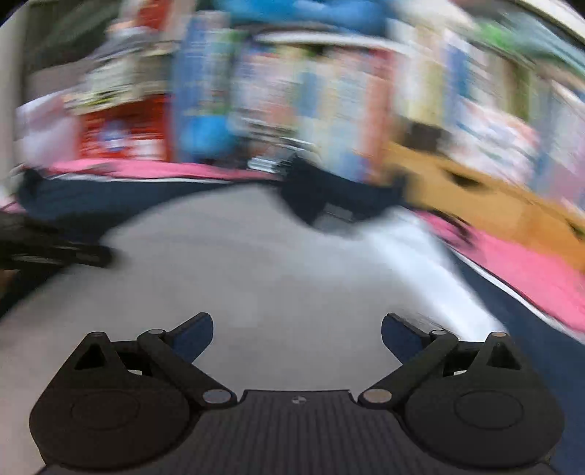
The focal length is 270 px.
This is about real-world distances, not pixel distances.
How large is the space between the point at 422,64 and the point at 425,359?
1.346 feet

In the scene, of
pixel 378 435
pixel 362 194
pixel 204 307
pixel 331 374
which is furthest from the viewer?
pixel 362 194

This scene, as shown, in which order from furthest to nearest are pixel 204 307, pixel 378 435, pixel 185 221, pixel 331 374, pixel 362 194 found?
pixel 362 194
pixel 185 221
pixel 204 307
pixel 331 374
pixel 378 435

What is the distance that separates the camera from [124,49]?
0.312 m

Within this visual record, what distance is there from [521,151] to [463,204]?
0.119m

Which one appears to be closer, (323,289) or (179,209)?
(323,289)

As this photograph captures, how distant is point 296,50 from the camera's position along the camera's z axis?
12.96 inches

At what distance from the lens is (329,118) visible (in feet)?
1.235

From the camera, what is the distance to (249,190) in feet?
1.020

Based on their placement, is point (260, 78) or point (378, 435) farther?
point (260, 78)

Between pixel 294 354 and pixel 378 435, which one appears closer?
pixel 378 435

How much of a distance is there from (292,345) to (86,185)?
0.428 metres

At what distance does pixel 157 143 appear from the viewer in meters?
0.425

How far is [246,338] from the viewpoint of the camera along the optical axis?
154 mm

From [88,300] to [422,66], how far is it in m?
0.477

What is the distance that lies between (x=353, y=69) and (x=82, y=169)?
0.556m

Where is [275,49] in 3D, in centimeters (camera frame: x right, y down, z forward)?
(-3.5, -31.1, 33.2)

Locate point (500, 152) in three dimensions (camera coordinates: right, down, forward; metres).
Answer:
(0.265, -0.132, 0.270)

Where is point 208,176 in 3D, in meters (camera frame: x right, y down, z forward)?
(-0.137, -0.117, 0.390)

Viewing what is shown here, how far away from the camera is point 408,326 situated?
0.099 meters

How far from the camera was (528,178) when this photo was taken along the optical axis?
10.38 inches

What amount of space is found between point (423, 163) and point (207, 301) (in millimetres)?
305

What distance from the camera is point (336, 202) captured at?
0.981 ft
